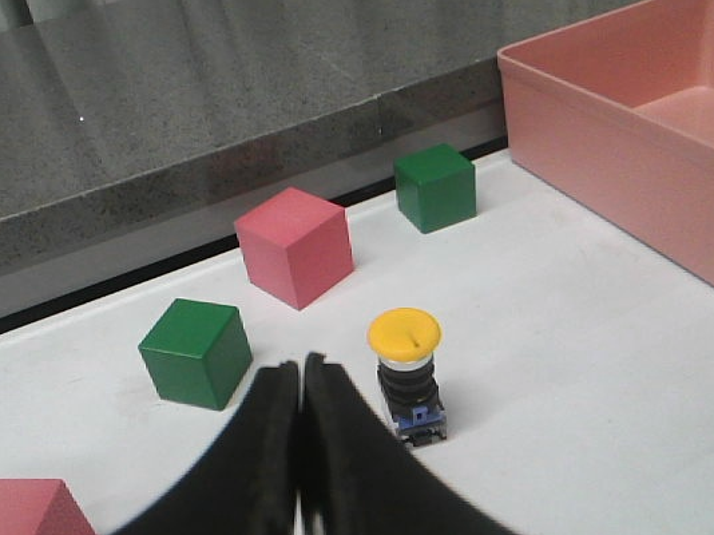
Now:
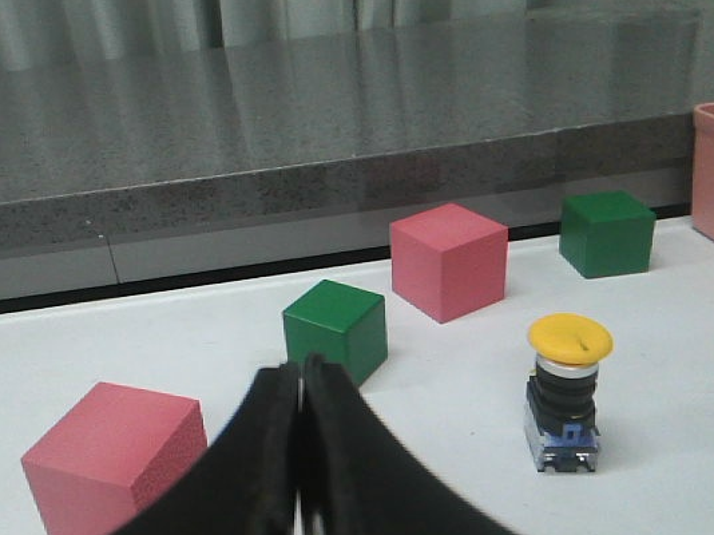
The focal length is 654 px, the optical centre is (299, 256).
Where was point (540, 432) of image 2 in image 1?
[394, 419]
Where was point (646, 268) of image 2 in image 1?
[475, 213]
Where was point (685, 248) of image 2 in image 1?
[507, 183]
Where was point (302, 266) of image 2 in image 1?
[157, 271]
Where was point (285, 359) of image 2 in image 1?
[154, 383]
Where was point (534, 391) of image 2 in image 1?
[383, 383]
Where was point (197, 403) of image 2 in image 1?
[61, 483]
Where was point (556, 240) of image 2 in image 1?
[395, 196]
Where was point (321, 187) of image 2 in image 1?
[158, 195]
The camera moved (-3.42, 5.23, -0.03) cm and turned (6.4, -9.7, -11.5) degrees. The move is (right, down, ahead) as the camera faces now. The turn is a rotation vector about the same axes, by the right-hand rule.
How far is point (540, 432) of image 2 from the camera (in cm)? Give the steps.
Match in image 1: (394, 419)
Lens distortion: small
Without the rotation = (394, 419) rotated by (-6.4, 9.7, 11.5) degrees = (471, 535)
Shift in y = 535 - 432 = 103 px
Pixels from centre = 535 - 256 = 279 px
Depth = (focal length · move down - pixels from centre · move ahead) / shift = (654 · 5.23 - 279 · (-0.03)) / 103 = (3420.42 - (-8.37)) / 103 = 3428.79 / 103 = 33.3 cm
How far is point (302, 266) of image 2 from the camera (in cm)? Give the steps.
Match in image 1: (157, 271)
Lens distortion: small
Without the rotation = (157, 271) rotated by (-6.4, 9.7, 11.5) degrees = (261, 326)
Shift in y = 326 - 266 = 60 px
Pixels from centre = 326 - 256 = 70 px
Depth = (focal length · move down - pixels from centre · move ahead) / shift = (654 · 5.23 - 70 · (-0.03)) / 60 = (3420.42 - (-2.1)) / 60 = 3422.52 / 60 = 57.0 cm
